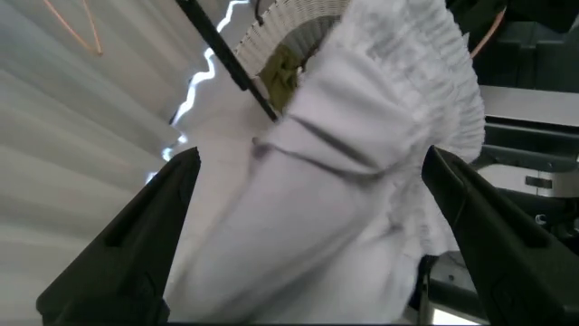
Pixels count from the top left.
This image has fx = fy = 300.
Would you say pixel (99, 96) lies more than 0.5 m from where the camera is? Answer yes or no.
=> yes
Would you say pixel (153, 129) lies more than 2.4 m from where the camera is? Answer yes or no.
=> no
Would you say pixel (72, 71) lies more than 2.3 m from where the camera is? Answer yes or no.
=> no
Would you say pixel (187, 130) lies more than 3 m from where the camera is? Answer yes or no.
=> no
